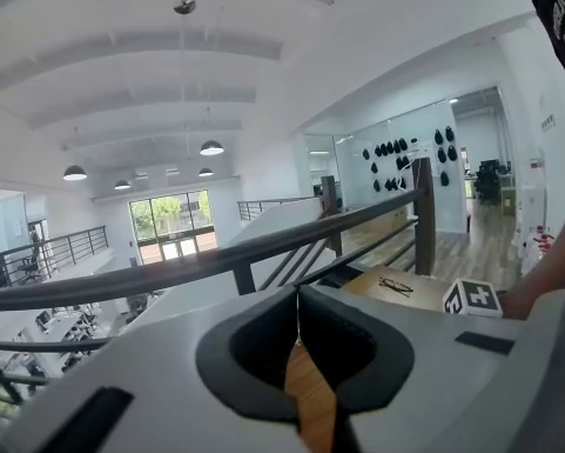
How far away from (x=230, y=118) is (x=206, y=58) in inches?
92.95

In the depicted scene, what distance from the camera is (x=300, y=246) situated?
704mm

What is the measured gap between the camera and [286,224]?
2.347 metres

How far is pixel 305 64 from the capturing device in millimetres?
1982

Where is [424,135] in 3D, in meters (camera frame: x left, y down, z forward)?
(-2.572, -1.568, 2.378)

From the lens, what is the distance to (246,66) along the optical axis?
2.597 m

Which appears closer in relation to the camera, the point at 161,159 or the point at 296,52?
the point at 296,52

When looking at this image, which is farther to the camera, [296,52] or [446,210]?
[446,210]

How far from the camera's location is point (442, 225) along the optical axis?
103.76 inches

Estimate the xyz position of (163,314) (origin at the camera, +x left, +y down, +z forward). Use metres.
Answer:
(1.340, 1.030, 1.778)

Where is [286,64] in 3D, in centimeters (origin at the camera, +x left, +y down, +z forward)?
(-1.7, -279.4, 233.1)

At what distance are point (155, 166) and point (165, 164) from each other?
30.9cm

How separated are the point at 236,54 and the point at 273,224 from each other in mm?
3019

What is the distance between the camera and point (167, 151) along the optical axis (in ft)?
15.815

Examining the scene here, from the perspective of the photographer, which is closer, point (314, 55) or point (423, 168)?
point (423, 168)

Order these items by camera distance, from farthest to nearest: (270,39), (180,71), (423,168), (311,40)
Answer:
(180,71)
(270,39)
(311,40)
(423,168)

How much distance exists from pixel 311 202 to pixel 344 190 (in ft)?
6.498

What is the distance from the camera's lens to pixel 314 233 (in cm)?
71.9

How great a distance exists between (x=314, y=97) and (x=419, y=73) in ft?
4.757

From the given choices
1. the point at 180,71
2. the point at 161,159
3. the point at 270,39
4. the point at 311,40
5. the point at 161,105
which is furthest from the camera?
the point at 161,159

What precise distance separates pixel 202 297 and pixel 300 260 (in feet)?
4.233

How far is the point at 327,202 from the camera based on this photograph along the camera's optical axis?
2533mm

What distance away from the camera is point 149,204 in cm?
512.9
